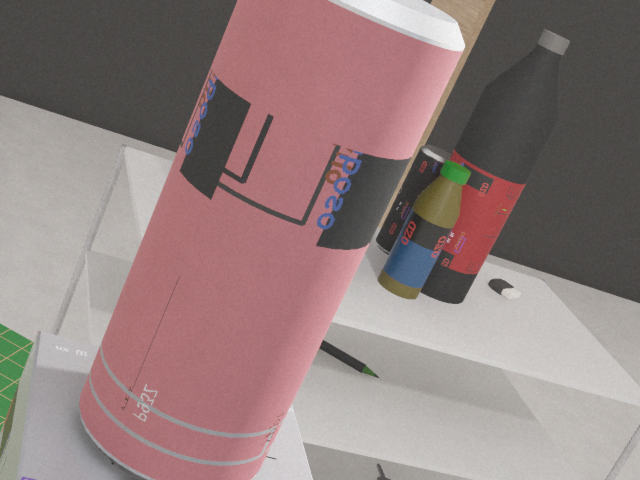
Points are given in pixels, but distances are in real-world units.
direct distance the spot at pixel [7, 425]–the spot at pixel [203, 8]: 311 centimeters
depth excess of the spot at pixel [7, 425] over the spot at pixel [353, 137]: 8 centimeters
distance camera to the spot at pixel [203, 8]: 328 centimeters
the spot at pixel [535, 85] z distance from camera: 103 centimeters
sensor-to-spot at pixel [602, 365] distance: 114 centimeters
